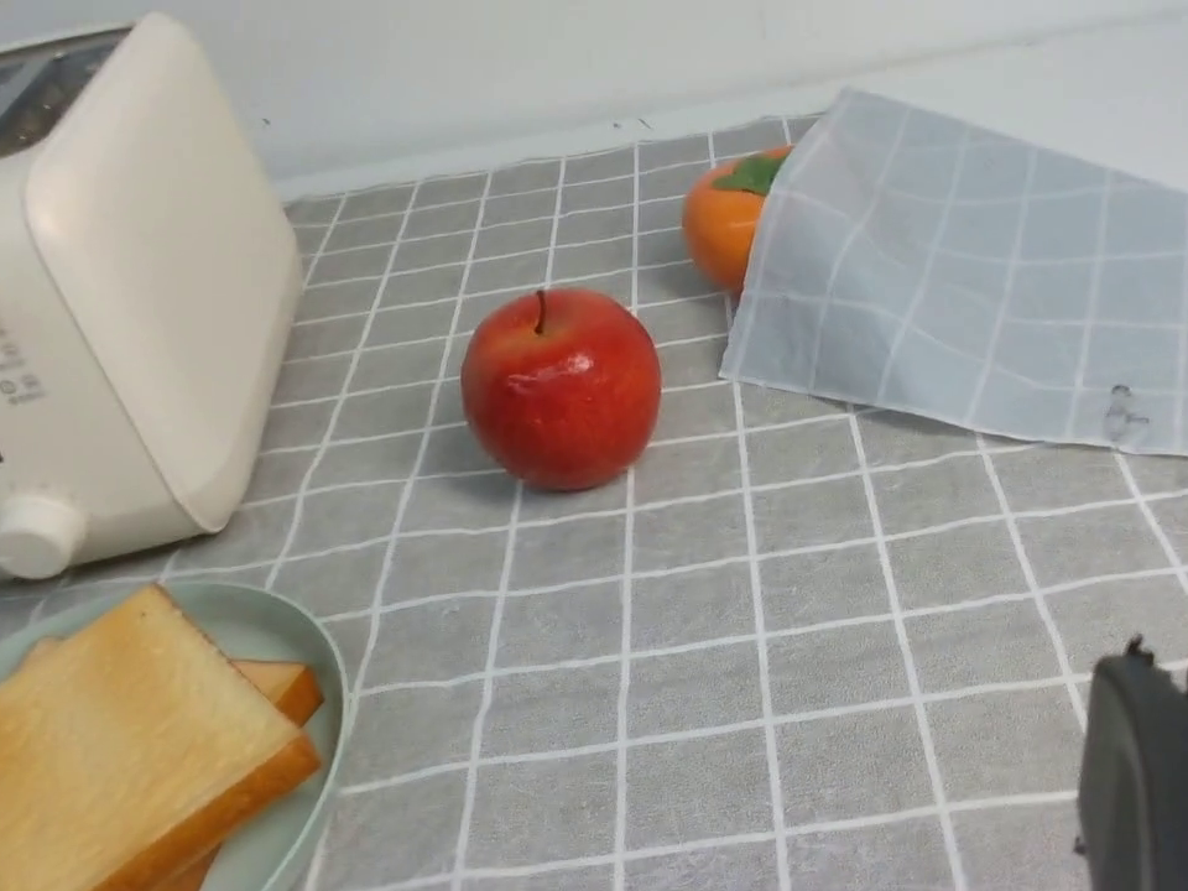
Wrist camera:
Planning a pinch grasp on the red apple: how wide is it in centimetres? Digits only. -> 7.8
